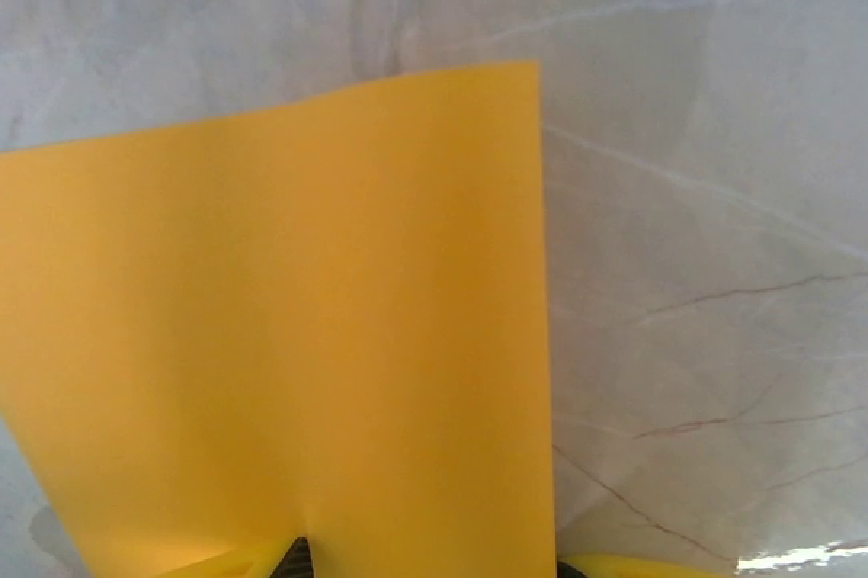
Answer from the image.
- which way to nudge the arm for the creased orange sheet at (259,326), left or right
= left
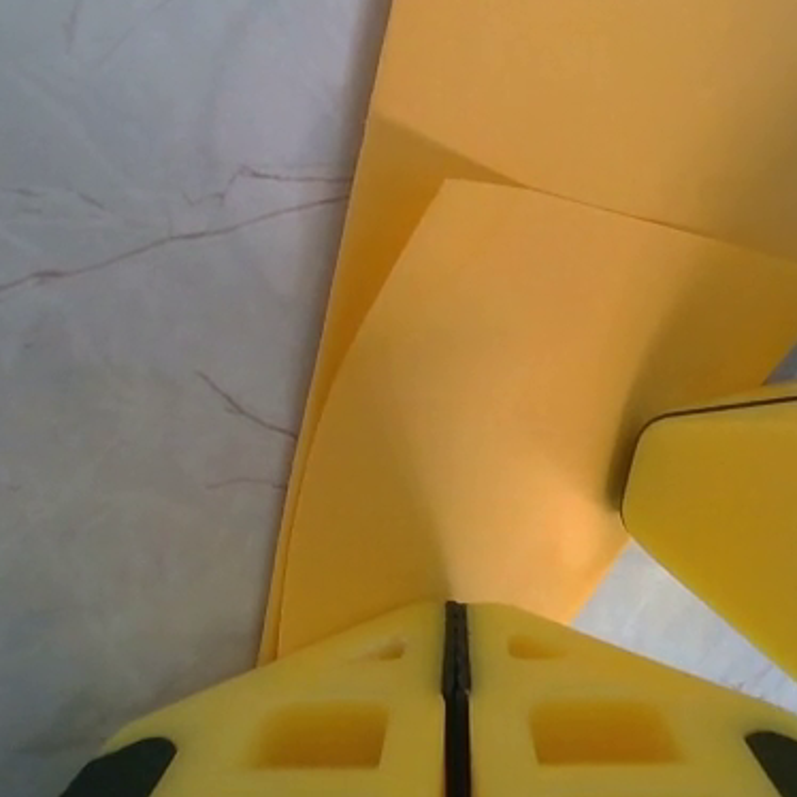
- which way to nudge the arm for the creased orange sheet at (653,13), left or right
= right
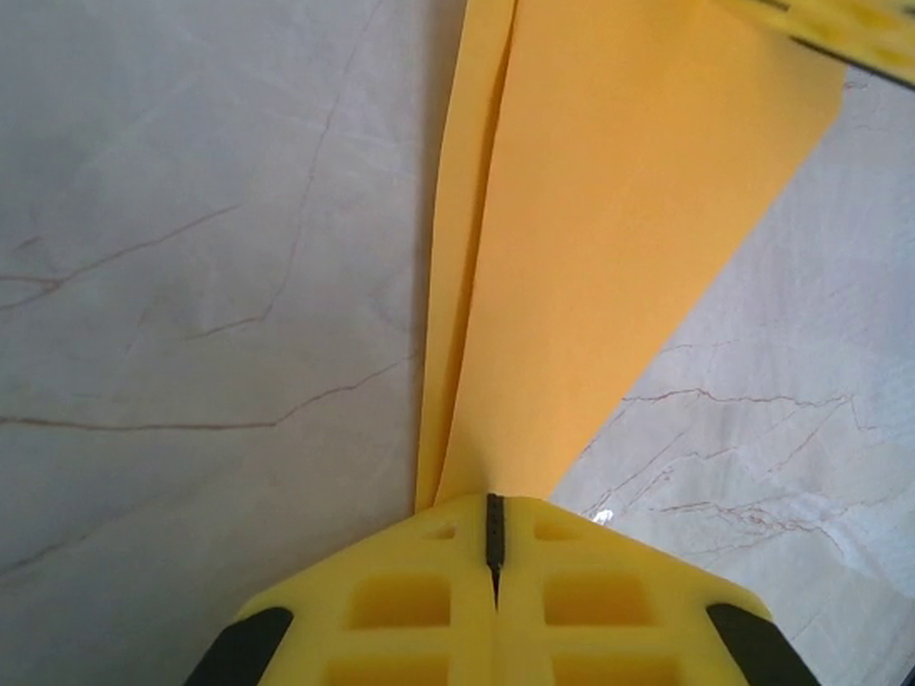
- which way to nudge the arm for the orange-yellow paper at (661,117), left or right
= right
